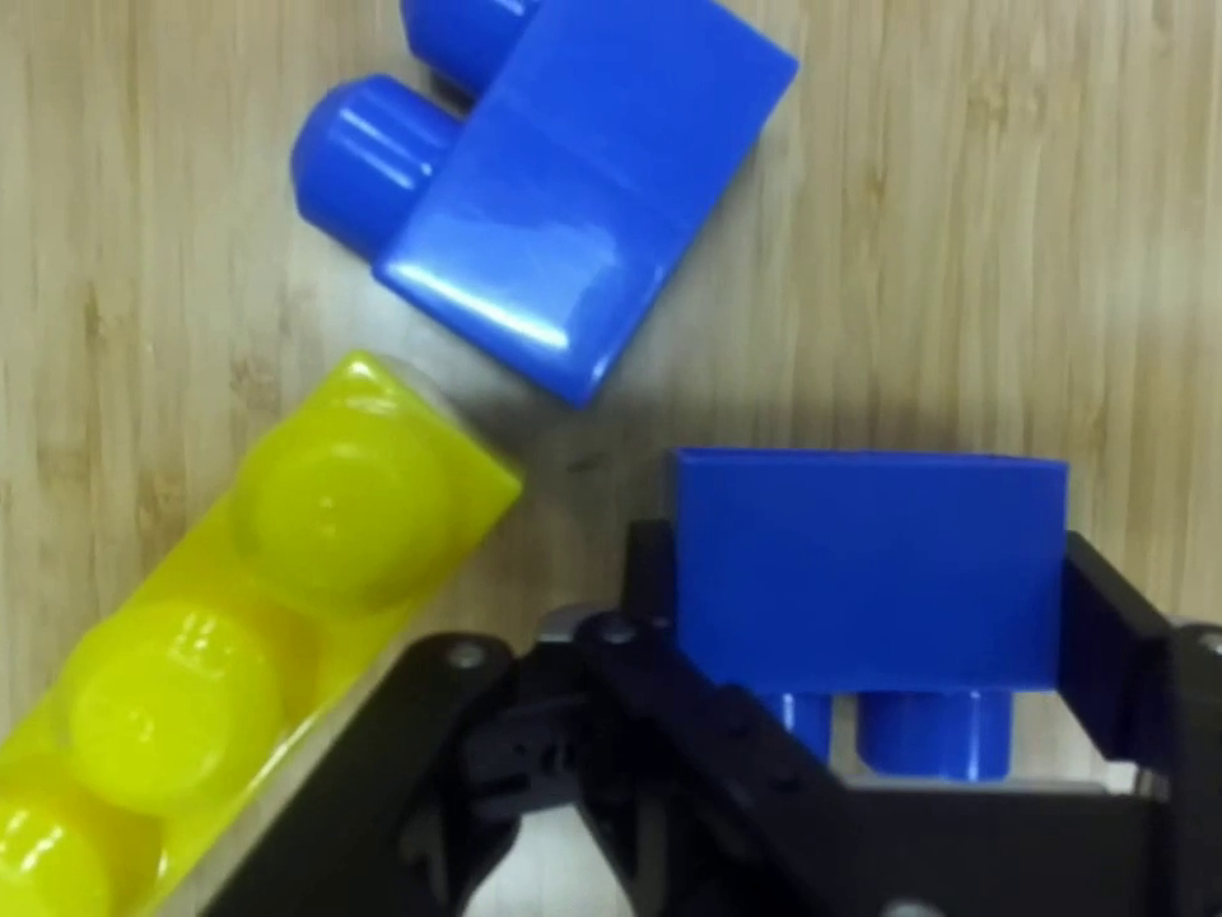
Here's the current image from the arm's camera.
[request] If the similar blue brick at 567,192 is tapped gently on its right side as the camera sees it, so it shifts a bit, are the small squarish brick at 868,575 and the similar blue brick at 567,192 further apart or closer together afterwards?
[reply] further apart
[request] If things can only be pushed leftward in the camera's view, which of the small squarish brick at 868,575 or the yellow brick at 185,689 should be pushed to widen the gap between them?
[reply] the yellow brick
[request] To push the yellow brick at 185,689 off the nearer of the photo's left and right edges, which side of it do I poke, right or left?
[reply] right
